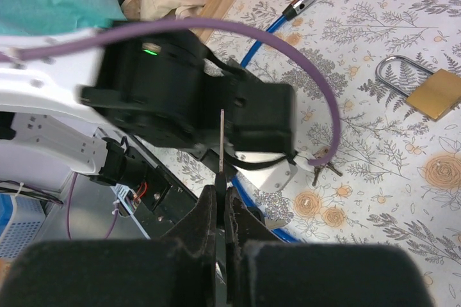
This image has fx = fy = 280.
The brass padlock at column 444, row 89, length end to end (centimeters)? around 11.7 cm
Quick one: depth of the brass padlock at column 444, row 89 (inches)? around 13.3 in
